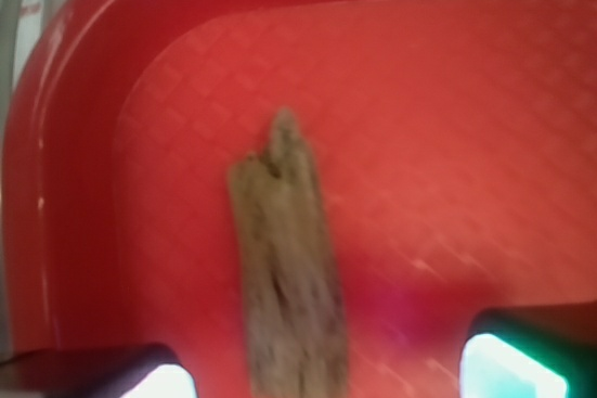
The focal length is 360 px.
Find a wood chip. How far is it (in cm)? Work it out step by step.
Location: (288, 266)
Edge pixels: (241, 266), (333, 255)
Size in the image = sqrt((333 - 241)^2 + (266 - 255)^2) = 93 px
Actual size ≈ 1.9 cm
Depth = focal length * actual size / size in the image = 360 * 1.9 / 93 = 7.4 cm
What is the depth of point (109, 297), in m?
0.080
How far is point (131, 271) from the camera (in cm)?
8.2
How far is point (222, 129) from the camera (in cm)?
8.5
